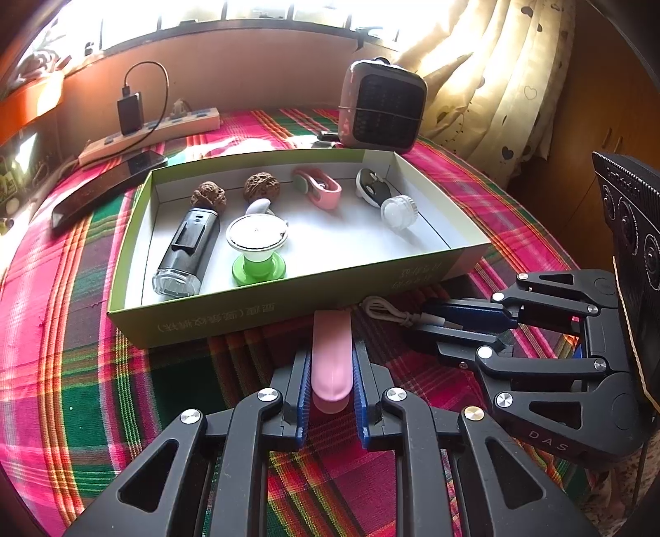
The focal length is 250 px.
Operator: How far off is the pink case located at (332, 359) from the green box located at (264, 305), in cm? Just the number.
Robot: 4.0
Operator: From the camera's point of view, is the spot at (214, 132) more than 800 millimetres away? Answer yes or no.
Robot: No
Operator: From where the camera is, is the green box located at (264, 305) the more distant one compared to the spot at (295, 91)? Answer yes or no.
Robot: No
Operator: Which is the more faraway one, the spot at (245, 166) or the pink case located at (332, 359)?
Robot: spot at (245, 166)
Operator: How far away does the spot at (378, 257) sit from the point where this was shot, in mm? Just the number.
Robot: 181
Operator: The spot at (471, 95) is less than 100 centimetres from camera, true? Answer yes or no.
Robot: Yes
